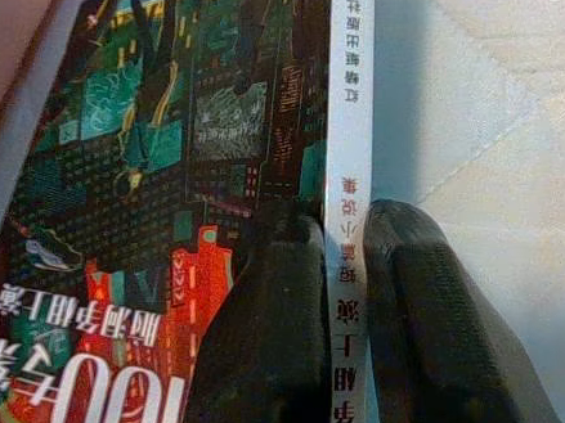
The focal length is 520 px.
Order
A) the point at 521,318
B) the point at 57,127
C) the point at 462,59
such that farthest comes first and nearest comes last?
1. the point at 57,127
2. the point at 462,59
3. the point at 521,318

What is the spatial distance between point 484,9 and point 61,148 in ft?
0.44

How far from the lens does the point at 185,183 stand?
0.14 m

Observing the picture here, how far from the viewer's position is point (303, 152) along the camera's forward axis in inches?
4.66

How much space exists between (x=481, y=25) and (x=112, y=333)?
0.411 ft

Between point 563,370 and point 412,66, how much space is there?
8.0cm

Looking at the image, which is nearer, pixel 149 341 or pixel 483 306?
pixel 483 306

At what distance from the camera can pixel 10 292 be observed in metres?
0.16

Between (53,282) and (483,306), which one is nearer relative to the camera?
(483,306)

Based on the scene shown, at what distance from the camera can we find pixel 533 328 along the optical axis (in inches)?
4.25

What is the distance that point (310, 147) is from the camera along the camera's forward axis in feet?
0.35

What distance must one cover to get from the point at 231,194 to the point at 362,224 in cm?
5.1

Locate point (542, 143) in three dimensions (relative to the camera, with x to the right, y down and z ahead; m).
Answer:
(0.060, -0.016, 0.119)

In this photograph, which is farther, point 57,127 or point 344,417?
point 57,127

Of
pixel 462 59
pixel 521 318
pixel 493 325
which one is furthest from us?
pixel 462 59

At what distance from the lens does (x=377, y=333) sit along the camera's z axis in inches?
3.13

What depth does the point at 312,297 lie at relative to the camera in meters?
0.07

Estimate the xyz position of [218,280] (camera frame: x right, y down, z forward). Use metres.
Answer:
(-0.015, 0.016, 0.128)

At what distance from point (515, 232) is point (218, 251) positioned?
69mm

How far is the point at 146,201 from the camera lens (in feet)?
0.48

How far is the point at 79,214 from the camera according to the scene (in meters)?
0.16

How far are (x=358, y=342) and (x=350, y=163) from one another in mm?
30

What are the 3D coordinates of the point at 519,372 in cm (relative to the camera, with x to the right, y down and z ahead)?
(2.8, 1.9, 6.2)
